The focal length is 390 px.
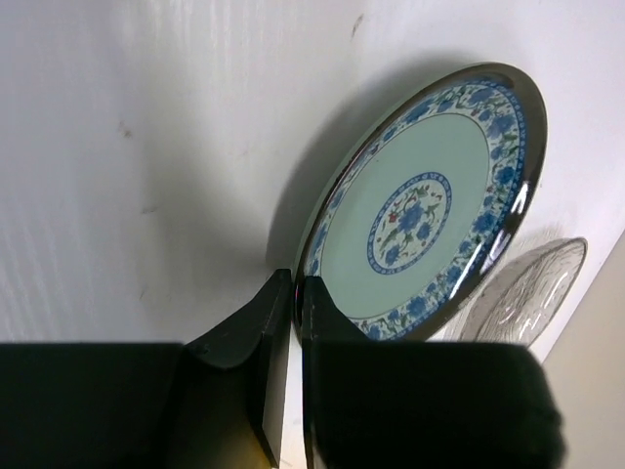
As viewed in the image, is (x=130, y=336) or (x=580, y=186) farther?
(x=580, y=186)

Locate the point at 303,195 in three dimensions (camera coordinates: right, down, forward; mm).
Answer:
(-3, -15, 138)

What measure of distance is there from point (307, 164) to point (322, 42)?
3.8 centimetres

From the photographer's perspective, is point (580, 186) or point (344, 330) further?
point (580, 186)

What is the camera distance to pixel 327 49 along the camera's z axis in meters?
0.116

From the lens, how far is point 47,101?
8.5cm

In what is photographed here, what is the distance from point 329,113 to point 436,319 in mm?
144

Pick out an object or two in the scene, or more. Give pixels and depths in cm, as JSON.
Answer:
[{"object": "plate", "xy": [420, 209], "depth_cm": 17.8}]

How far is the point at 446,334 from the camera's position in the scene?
0.915 ft

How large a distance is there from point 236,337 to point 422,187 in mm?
117

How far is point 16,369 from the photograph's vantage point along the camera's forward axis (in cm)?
3.2

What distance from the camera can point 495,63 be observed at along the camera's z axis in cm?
14.6

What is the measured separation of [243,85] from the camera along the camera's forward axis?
10.7cm

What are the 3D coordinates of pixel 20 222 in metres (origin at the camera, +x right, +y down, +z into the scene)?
(-0.072, -0.004, 0.093)

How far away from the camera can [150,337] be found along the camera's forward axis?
133mm

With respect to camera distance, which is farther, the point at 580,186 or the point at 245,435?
the point at 580,186

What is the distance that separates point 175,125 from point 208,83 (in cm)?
1.4

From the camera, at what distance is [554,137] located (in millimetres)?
224
